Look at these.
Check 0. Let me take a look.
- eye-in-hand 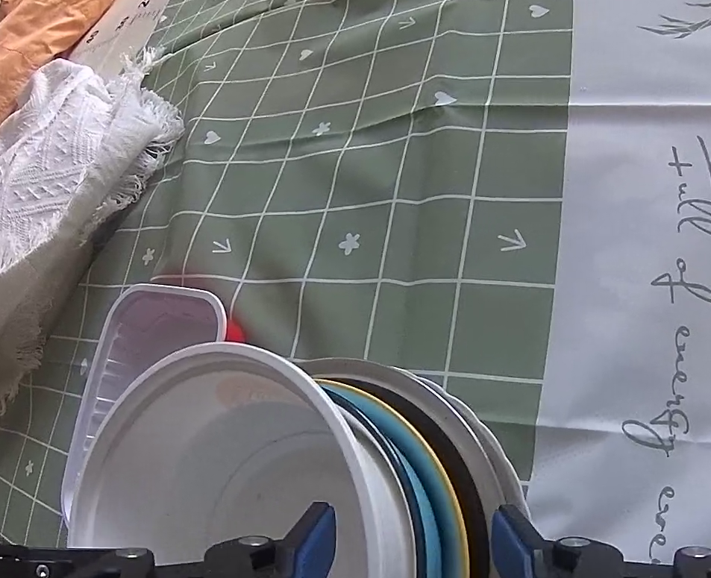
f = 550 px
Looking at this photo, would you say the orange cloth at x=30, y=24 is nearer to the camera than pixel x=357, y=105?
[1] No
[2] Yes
[1]
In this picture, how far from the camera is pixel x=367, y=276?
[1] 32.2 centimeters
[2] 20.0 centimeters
[1]
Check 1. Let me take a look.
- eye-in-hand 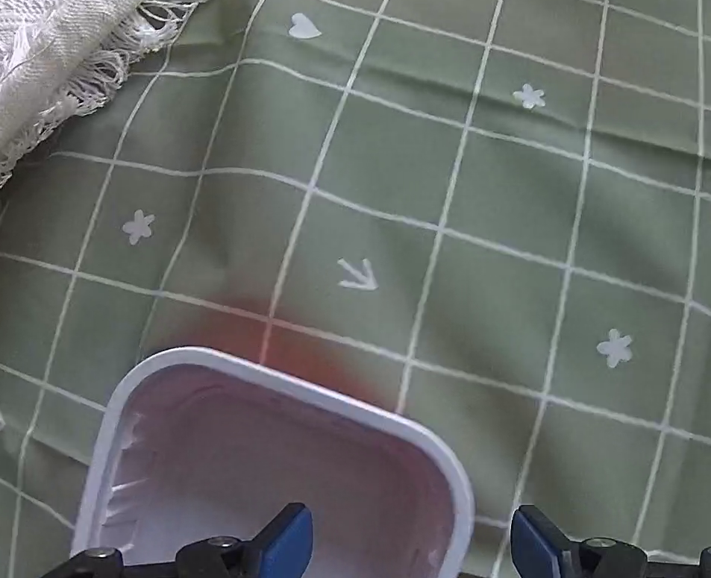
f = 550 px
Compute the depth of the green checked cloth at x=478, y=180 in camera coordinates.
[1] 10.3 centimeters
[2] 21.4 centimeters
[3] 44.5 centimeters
[2]
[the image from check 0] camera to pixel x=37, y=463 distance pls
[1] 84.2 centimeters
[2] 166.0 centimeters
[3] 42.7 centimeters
[3]
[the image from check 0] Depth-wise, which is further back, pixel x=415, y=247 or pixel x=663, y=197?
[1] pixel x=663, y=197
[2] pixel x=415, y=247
[2]
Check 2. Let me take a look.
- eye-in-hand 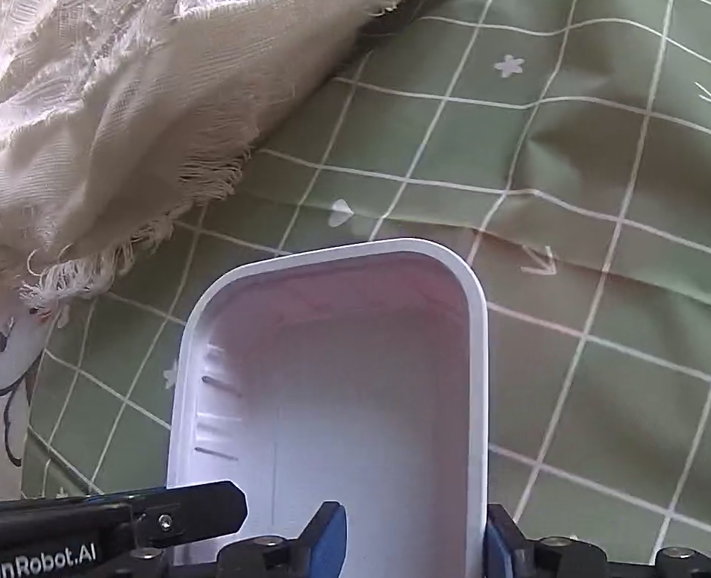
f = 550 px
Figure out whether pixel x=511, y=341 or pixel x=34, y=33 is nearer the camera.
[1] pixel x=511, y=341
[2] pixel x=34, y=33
[1]
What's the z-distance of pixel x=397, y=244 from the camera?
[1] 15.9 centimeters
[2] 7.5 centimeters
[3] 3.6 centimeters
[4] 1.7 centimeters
[1]
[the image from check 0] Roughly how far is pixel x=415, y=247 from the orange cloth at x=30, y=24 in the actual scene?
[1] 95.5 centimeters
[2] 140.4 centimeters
[1]
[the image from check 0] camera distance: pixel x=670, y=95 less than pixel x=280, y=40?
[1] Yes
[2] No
[1]
